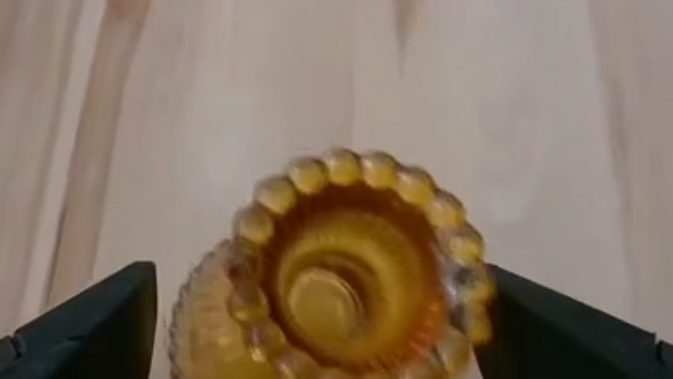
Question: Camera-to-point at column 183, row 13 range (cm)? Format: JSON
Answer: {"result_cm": 20.4}

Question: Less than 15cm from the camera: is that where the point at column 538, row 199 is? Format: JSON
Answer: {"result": false}

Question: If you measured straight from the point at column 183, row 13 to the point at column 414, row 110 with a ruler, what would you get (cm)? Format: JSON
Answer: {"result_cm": 8.9}

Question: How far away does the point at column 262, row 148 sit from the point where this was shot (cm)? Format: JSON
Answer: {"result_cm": 19.2}

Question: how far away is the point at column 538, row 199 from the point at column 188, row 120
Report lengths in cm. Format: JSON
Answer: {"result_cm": 12.0}

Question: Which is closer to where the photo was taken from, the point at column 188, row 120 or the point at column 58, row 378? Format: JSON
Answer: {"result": "point at column 58, row 378"}

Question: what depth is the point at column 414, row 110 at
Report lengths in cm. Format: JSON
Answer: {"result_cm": 20.9}

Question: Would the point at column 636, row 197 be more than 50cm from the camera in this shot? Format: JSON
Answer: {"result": false}

